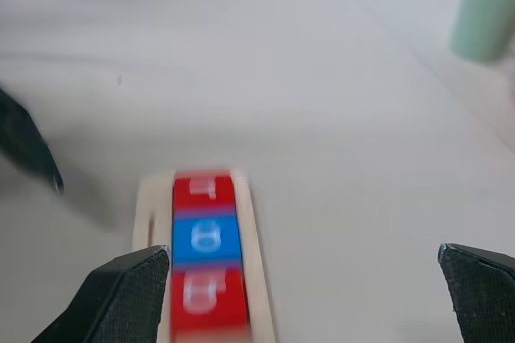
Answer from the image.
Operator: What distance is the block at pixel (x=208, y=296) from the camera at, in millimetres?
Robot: 167 millimetres
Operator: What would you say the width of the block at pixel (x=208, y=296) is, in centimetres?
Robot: 3.1 centimetres
